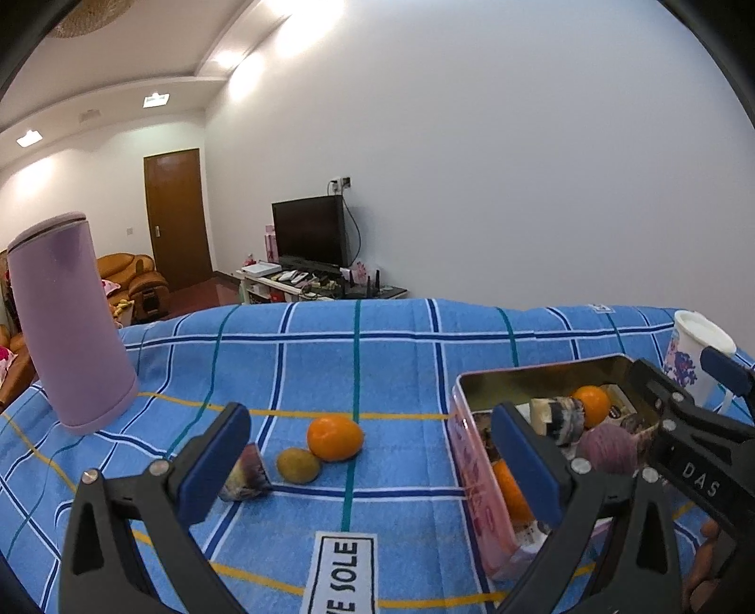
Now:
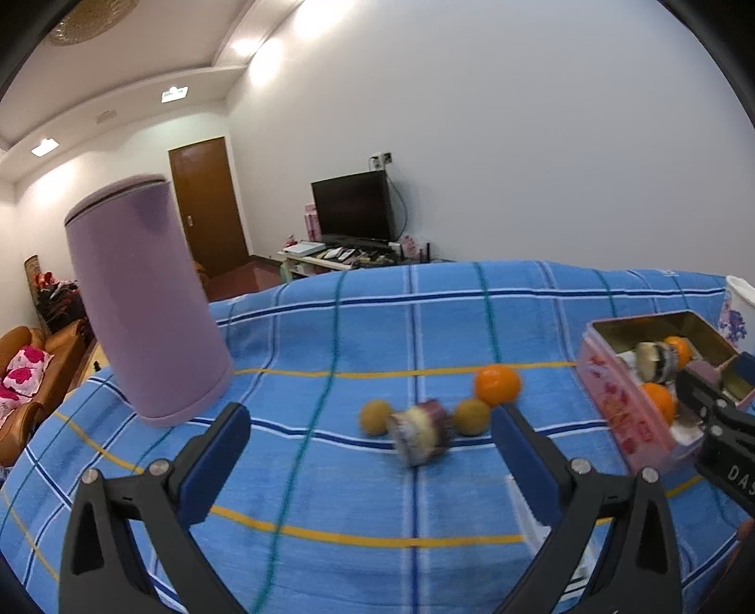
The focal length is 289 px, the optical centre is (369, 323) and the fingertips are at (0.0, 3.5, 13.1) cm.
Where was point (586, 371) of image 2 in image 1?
[453, 429]
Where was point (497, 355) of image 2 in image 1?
[356, 402]
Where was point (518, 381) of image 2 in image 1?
[362, 435]
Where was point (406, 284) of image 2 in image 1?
[282, 323]
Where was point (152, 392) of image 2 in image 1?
[67, 404]
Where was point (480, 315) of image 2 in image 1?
[346, 359]
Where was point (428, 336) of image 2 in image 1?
[291, 377]
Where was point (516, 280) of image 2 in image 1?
[396, 322]
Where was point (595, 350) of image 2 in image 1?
[458, 408]
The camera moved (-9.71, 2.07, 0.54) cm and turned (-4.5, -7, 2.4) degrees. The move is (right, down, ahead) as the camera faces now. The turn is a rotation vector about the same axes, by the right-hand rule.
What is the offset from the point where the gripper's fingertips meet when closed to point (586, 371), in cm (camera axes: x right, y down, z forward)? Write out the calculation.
Match in image 1: (453, 429)
Lens distortion: too large to triangulate
Depth ≈ 19.9 cm
Right of the camera ≈ 19.1 cm
Down from the camera ≈ 4.3 cm
From the fingertips = (right, down, depth) - fingertips = (19.1, 4.3, 19.9) - (0.0, 3.5, 13.1) = (19.1, 0.8, 6.8) cm
Is that point where the fingertips would close? no
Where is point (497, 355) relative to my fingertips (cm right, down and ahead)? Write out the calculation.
Match in image 1: (356, 402)
Lens distortion: too large to triangulate
Depth ≈ 25.0 cm
Right of the camera ≈ 12.0 cm
Down from the camera ≈ 3.0 cm
From the fingertips = (right, down, depth) - fingertips = (12.0, 3.0, 25.0) - (0.0, 3.5, 13.1) = (12.0, -0.5, 11.9) cm
Is that point where the fingertips would close? no
